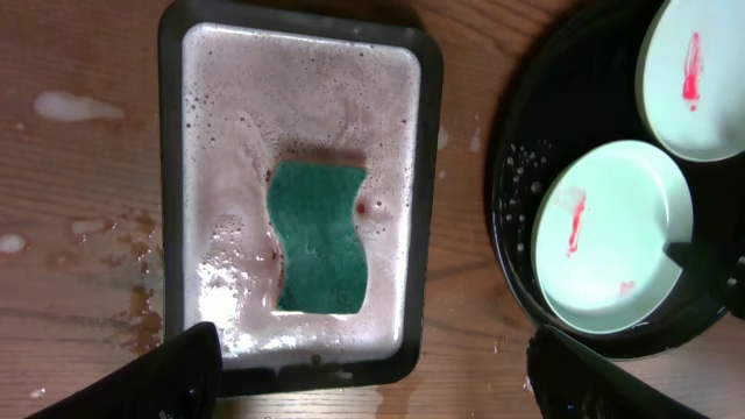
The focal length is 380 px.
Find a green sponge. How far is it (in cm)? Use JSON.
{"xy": [314, 187], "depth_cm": 27.4}
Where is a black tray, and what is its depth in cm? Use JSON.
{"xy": [314, 376], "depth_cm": 30.1}
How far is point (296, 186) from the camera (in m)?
0.271
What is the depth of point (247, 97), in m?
0.272
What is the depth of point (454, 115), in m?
0.322
